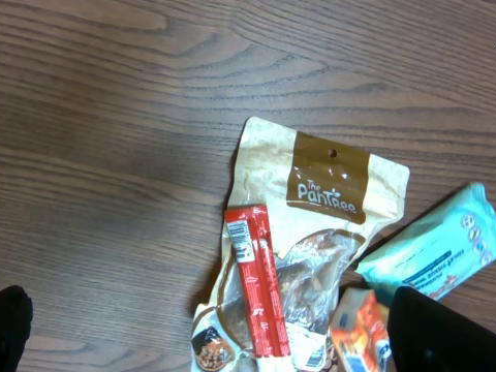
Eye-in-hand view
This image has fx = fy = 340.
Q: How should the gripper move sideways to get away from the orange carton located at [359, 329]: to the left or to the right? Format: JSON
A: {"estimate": "left"}
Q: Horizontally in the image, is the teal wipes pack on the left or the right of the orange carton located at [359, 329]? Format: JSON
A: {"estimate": "right"}
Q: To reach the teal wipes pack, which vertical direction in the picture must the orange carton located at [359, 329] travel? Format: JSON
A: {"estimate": "up"}
